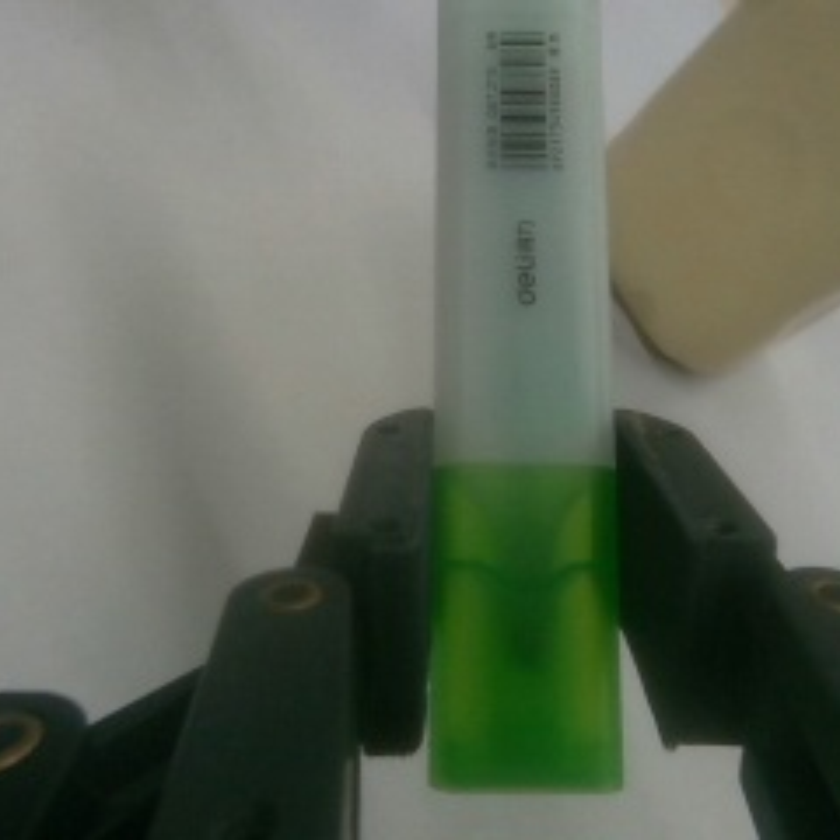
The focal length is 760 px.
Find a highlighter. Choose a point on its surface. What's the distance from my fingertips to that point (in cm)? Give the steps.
Where the fingertips would meet: pixel (513, 464), depth ≈ 11.2 cm
Highlighter: pixel (523, 673), depth ≈ 7.6 cm
Ahead = object depth - fingertip depth = 7.6 - 11.2 = -3.6 cm
Right of the fingertips ≈ -0.2 cm
Down from the fingertips ≈ 1.9 cm
Straight-line distance = sqrt(ahead^2 + right^2 + down^2) = sqrt((-3.6)^2 + (-0.2)^2 + 1.9^2) = 4.1 cm
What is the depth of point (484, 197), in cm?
8.7
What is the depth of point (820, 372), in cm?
31.7
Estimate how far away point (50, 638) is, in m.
0.132
